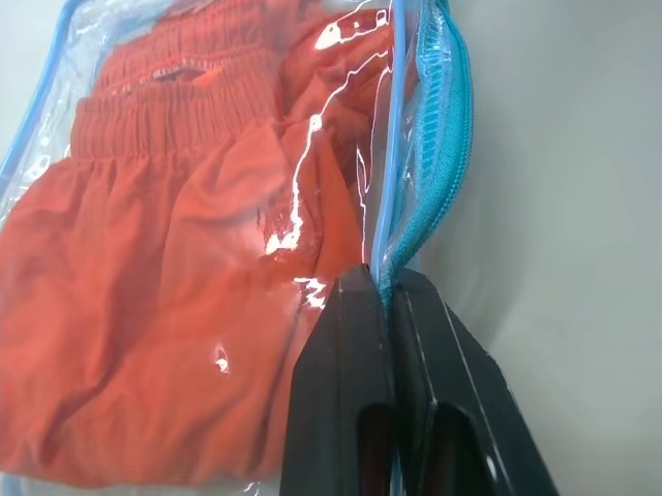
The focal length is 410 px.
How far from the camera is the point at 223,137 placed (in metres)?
0.139

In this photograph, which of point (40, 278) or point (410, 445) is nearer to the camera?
point (410, 445)

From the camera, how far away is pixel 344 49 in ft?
0.451

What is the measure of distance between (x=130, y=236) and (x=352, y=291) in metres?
0.090

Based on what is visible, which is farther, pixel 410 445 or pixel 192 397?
pixel 192 397

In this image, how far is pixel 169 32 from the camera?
0.537 feet

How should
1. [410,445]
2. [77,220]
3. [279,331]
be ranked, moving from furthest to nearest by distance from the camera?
[77,220], [279,331], [410,445]

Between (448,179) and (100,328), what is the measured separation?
10.8 cm

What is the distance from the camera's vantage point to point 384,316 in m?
0.071

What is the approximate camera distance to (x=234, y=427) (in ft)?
0.324

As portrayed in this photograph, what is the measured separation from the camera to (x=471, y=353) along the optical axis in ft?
0.211

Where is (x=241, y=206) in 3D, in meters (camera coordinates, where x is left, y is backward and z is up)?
(0.027, -0.123, 0.013)

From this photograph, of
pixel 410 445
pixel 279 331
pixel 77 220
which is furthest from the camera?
pixel 77 220

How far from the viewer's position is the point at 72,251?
0.466 feet

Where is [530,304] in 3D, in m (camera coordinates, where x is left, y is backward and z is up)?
(-0.064, -0.130, -0.018)

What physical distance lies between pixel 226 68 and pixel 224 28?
0.020 meters

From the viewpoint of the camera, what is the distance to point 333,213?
0.370ft

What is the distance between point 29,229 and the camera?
0.149 metres

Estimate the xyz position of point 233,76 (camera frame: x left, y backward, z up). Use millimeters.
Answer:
(35, -148, 63)

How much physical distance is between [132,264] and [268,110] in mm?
67

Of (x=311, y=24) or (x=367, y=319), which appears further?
(x=311, y=24)

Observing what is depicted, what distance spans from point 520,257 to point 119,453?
0.133 m
